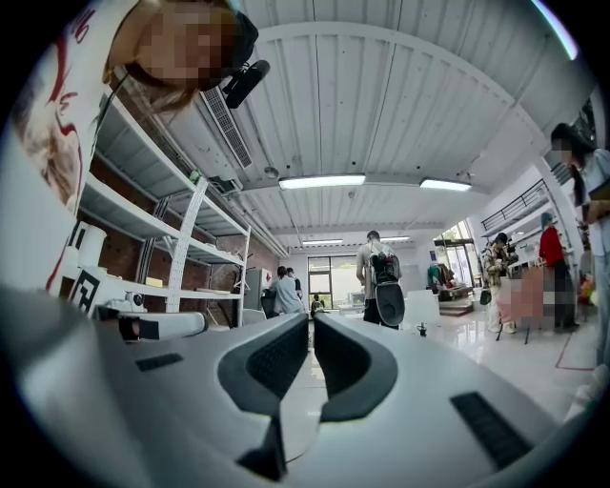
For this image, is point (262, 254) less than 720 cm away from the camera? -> Yes.
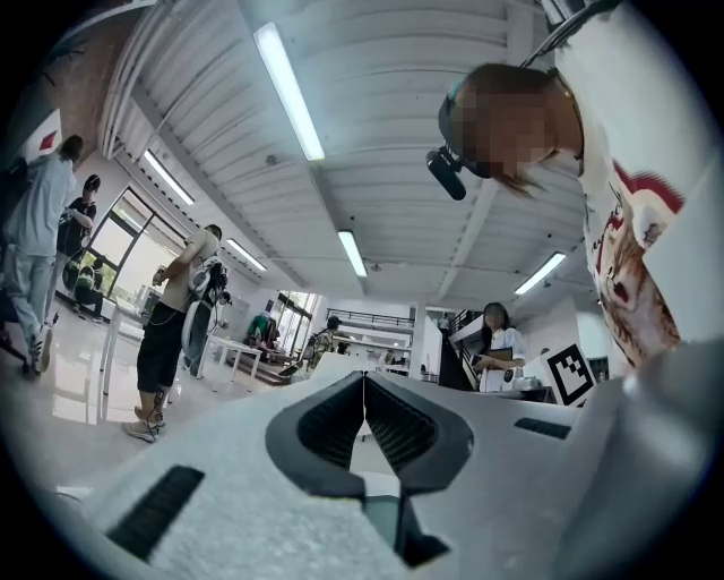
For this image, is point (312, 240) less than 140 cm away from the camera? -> No.
